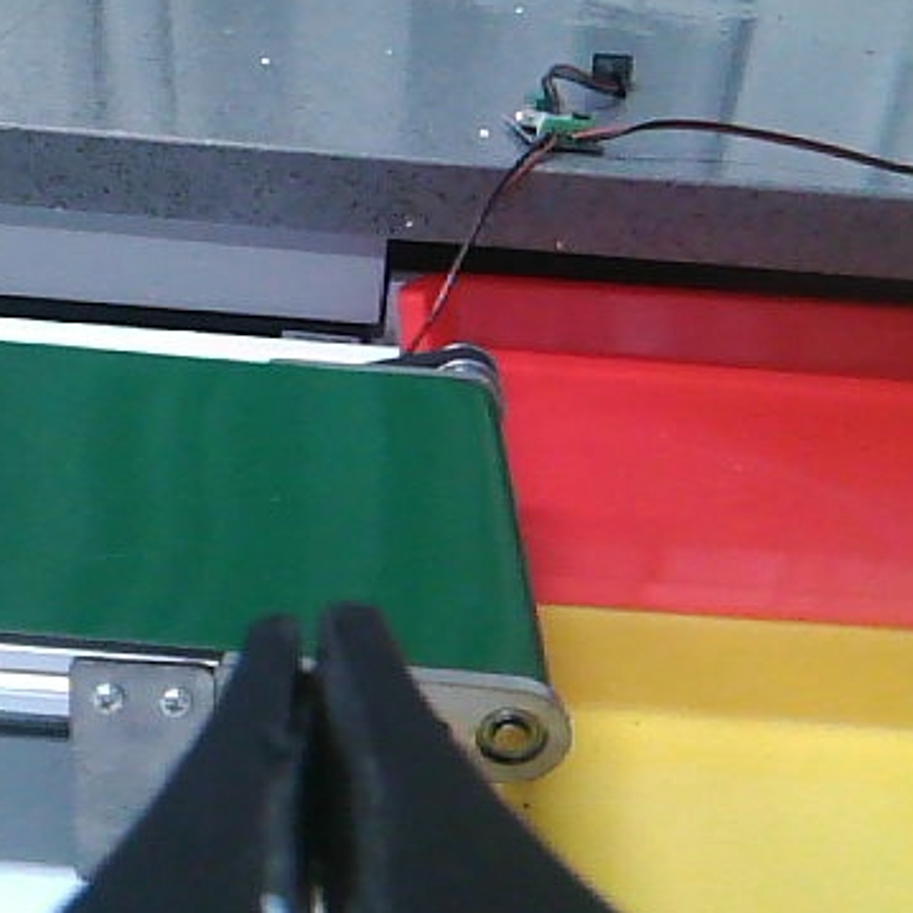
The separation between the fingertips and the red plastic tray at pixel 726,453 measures 44.7 cm.
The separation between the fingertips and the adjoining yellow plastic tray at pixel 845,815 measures 28.7 cm.
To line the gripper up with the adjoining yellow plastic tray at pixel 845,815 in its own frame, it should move 14.5 cm right and 16.6 cm down.
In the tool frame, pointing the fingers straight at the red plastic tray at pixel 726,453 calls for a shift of 17.2 cm right and 14.8 cm down.
